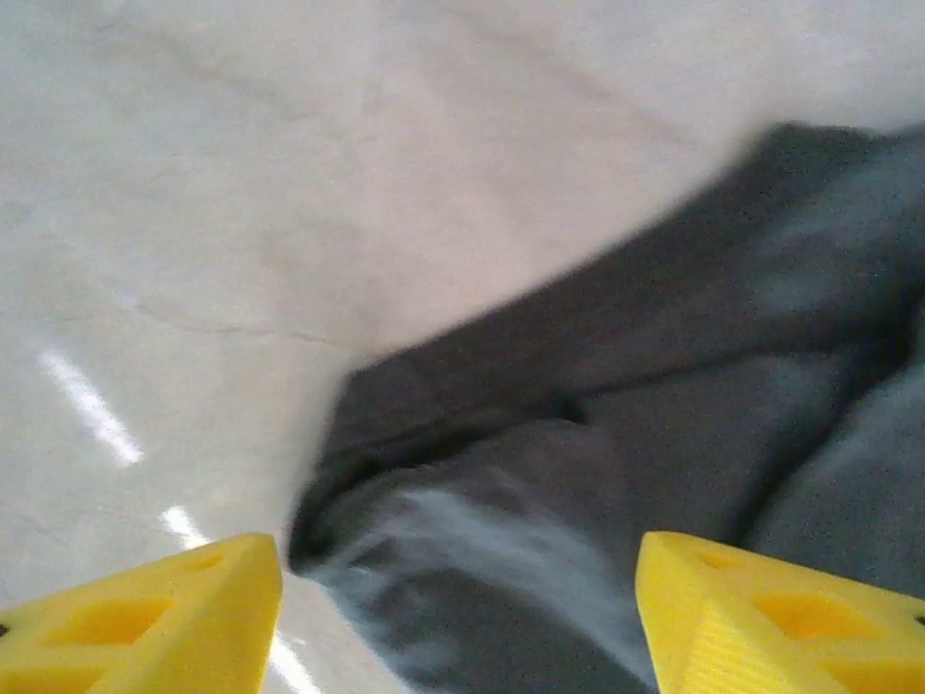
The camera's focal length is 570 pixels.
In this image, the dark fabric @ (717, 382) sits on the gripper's right.
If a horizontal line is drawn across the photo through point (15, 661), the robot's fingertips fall above it.
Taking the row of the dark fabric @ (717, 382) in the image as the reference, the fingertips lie below it.
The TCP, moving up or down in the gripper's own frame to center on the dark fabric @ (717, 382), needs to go 1 in down.
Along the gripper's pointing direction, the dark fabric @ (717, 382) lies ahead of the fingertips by 4 in.
